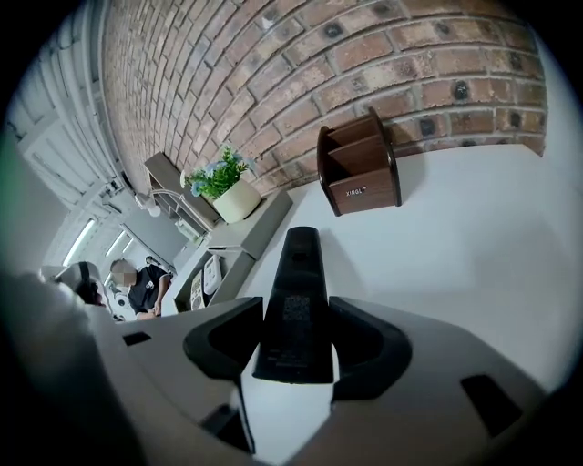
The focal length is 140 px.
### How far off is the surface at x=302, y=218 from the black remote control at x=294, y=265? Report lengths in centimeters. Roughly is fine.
16

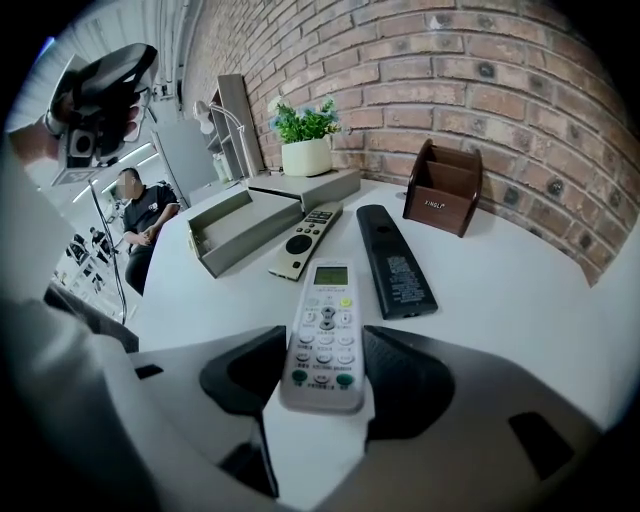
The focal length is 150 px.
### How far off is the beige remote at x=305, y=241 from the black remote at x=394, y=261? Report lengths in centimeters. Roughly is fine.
11

